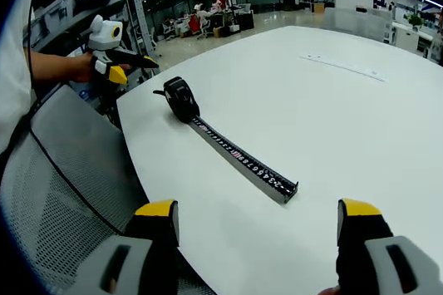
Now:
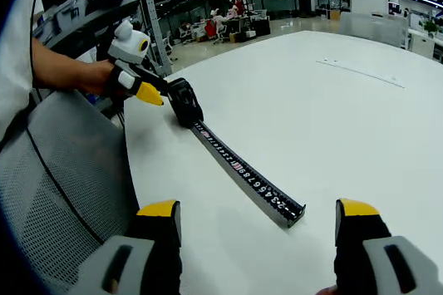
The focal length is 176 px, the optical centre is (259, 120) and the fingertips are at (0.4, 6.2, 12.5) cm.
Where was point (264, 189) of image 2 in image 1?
[262, 172]
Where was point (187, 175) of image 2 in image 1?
[190, 166]
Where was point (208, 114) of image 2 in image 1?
[203, 109]
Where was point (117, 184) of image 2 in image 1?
[124, 181]
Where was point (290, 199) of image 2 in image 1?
[284, 179]
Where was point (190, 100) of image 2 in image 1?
[188, 98]
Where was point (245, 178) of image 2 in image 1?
[244, 164]
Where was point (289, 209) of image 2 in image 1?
[285, 187]
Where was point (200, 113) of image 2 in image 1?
[197, 109]
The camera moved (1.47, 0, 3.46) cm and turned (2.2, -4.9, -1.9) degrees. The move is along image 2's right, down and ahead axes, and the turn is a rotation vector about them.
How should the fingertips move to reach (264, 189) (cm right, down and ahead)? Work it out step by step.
Same point in image 1: (262, 172)
Lens distortion: small
Corrected for the turn = (262, 172) rotated by (-2.2, 4.9, 1.9) degrees = (275, 180)
Parallax in x = 275 - 264 = 11 px
Pixels from centre = 275 - 259 = 16 px
Depth = (focal length * move right - pixels from centre * move ahead) / parallax = (176 * 1.47 - 16 * 3.46) / 11 = (258.72 - 55.36) / 11 = 203.36 / 11 = 18.5 cm
Right of the camera ≈ 0.6 cm
Down from the camera ≈ 7.6 cm
Offset = (right, down, depth) - fingertips = (0.6, 7.6, 18.5) - (0.4, 6.2, 12.5) = (0.2, 1.4, 6.0) cm
Between the fingers? no
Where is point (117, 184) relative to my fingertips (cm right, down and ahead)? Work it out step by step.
Same point in image 1: (124, 181)
Lens distortion: too large to triangulate
Depth ≈ 20.6 cm
Right of the camera ≈ -23.4 cm
Down from the camera ≈ 10.7 cm
Offset = (right, down, depth) - fingertips = (-23.4, 10.7, 20.6) - (0.4, 6.2, 12.5) = (-23.8, 4.5, 8.1) cm
Between the fingers? no
